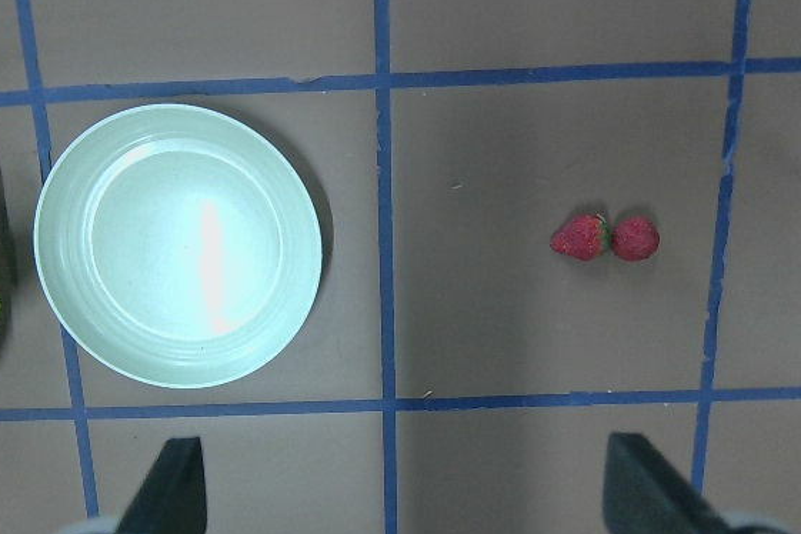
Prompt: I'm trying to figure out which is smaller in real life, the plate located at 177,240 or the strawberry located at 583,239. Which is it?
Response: the strawberry

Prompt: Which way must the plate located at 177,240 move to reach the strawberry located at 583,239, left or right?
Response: right

